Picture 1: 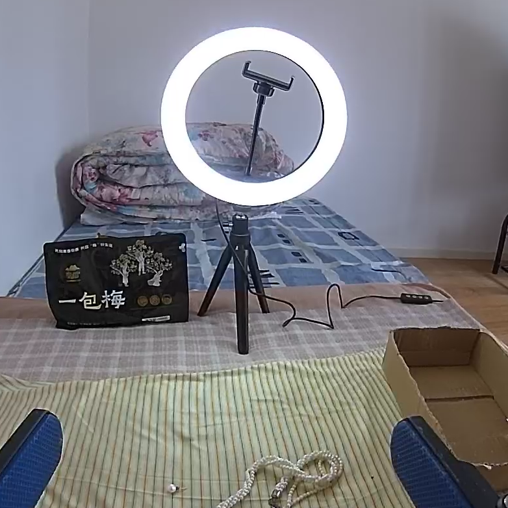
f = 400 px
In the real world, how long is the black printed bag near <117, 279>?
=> 9.2 inches
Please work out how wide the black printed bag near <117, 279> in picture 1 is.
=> 5.7 inches
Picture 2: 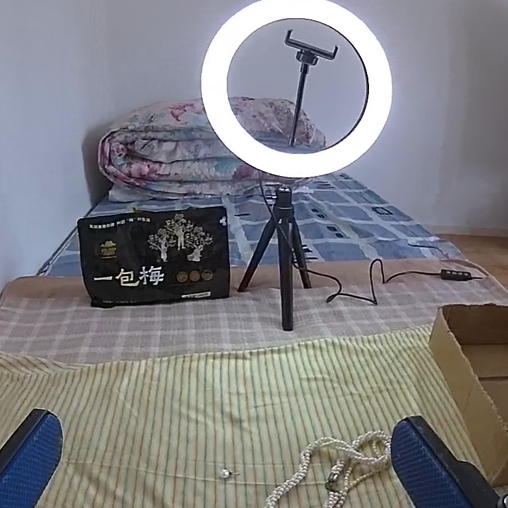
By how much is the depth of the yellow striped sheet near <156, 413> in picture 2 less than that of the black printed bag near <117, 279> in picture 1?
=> 8.1 inches
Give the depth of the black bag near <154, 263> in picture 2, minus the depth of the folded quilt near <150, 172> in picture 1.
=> -24.1 inches
